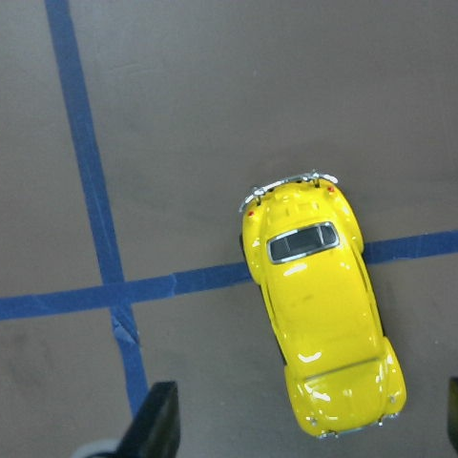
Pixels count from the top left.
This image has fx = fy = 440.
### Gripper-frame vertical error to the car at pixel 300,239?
0.055 m up

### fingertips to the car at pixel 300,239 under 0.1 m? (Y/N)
Y

